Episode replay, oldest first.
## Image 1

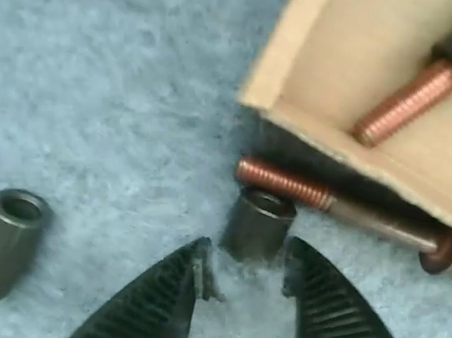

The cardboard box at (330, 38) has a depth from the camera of 10.1 cm.
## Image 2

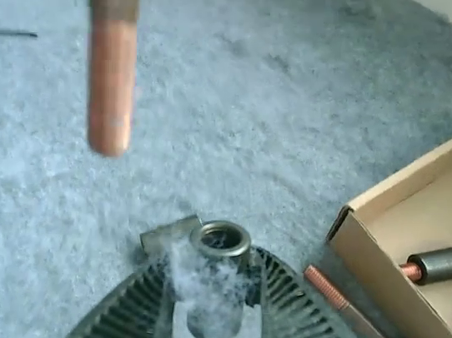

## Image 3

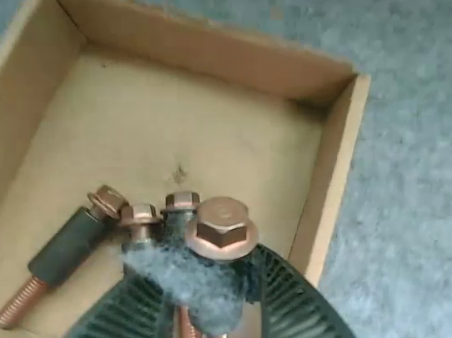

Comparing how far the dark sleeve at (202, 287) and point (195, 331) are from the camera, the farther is point (195, 331).
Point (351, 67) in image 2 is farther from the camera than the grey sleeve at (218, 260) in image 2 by 22.1 cm.
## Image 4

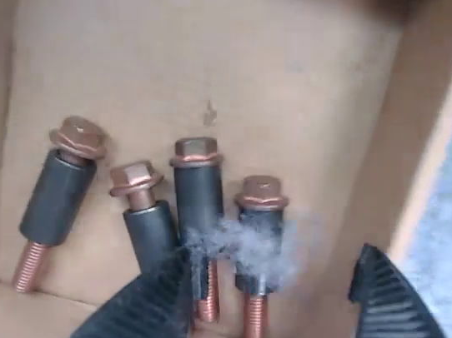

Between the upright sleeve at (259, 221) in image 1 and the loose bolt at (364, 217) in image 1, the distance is 3.1 cm.
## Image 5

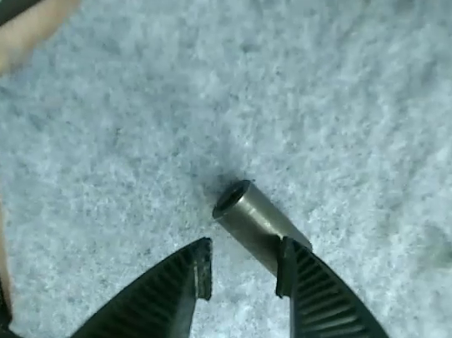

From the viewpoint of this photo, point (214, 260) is 14.2 cm away.
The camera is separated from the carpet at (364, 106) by 12.2 cm.
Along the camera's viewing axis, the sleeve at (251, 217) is 11.9 cm out.
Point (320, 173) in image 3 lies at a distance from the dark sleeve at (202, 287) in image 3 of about 9.7 cm.
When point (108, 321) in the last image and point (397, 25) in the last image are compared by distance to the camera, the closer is point (108, 321) in the last image.
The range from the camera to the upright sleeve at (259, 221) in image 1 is 10.7 cm.
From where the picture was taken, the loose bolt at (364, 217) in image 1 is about 10.8 cm away.
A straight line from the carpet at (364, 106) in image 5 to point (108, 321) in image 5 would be 9.7 cm long.
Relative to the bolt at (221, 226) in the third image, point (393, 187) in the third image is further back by 8.8 cm.
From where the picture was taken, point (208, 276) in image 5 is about 11.2 cm away.
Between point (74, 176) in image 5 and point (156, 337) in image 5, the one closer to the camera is point (156, 337) in image 5.
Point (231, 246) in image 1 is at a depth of 11.4 cm.
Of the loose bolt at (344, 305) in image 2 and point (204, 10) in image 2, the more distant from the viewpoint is point (204, 10) in image 2.
